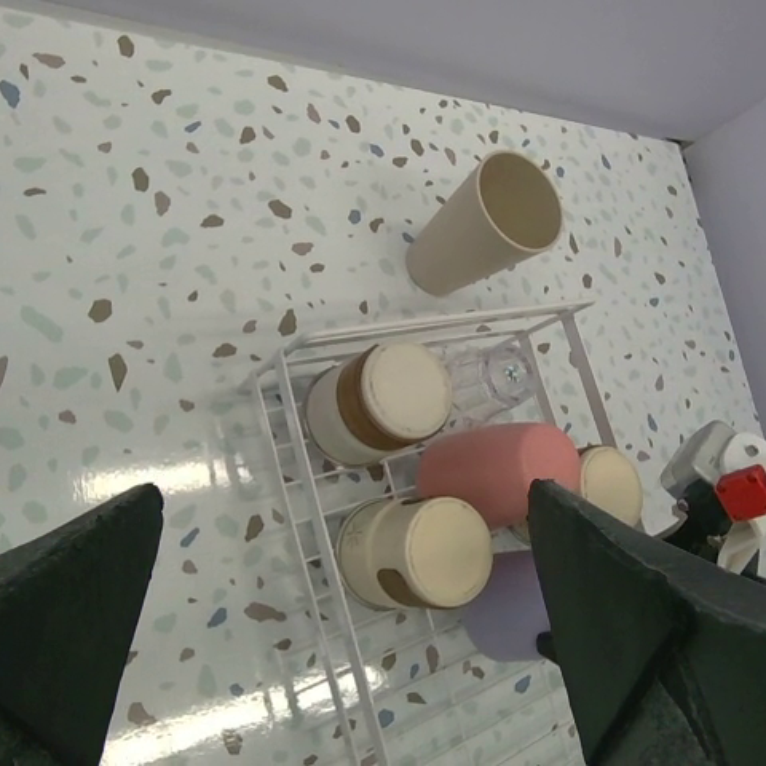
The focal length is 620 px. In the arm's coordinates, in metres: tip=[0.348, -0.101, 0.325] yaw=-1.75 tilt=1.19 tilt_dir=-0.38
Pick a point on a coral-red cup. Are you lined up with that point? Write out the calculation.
Coral-red cup: at (485, 466)
Spot straight below the gripper: (151, 548)
Offset right in the picture ≈ 0.189 m
Offset up in the picture ≈ 0.052 m
Picture right, in the arm's axes = (cos(yaw), sin(yaw)) = (cos(-1.75), sin(-1.75)) = (-0.178, -0.984)
Picture up, in the arm's axes = (-sin(yaw), cos(yaw)) = (0.984, -0.178)
Move = offset right × picture right + offset up × picture up = 0.189 × (-0.178, -0.984) + 0.052 × (0.984, -0.178) = (0.018, -0.195) m
New position = tip + move = (0.348, -0.101) + (0.018, -0.195) = (0.366, -0.296) m
Distance to move = √(0.018² + (-0.195)²) = 0.196 m
Lined up (within 0.02 m)? 0.196 ≥ 0.02, so no
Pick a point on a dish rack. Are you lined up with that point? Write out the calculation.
Dish rack: at (414, 698)
Spot straight below the gripper: (151, 548)
Offset right in the picture ≈ 0.203 m
Offset up in the picture ≈ -0.107 m
Picture right, in the arm's axes = (cos(yaw), sin(yaw)) = (cos(-1.75), sin(-1.75)) = (-0.178, -0.984)
Picture up, in the arm's axes = (-sin(yaw), cos(yaw)) = (0.984, -0.178)
Move = offset right × picture right + offset up × picture up = 0.203 × (-0.178, -0.984) + (-0.107) × (0.984, -0.178) = (-0.141, -0.181) m
New position = tip + move = (0.348, -0.101) + (-0.141, -0.181) = (0.207, -0.282) m
Distance to move = √((-0.141)² + (-0.181)²) = 0.229 m
Lined up (within 0.02 m)? 0.229 ≥ 0.02, so no
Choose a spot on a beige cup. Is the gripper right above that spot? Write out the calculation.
Beige cup: at (463, 230)
Spot straight below the gripper: (151, 548)
Offset right in the picture ≈ 0.195 m
Offset up in the picture ≈ 0.243 m
Picture right, in the arm's axes = (cos(yaw), sin(yaw)) = (cos(-1.75), sin(-1.75)) = (-0.178, -0.984)
Picture up, in the arm's axes = (-sin(yaw), cos(yaw)) = (0.984, -0.178)
Move = offset right × picture right + offset up × picture up = 0.195 × (-0.178, -0.984) + 0.243 × (0.984, -0.178) = (0.204, -0.235) m
New position = tip + move = (0.348, -0.101) + (0.204, -0.235) = (0.552, -0.336) m
Distance to move = √(0.204² + (-0.235)²) = 0.311 m
Lined up (within 0.02 m)? 0.311 ≥ 0.02, so no
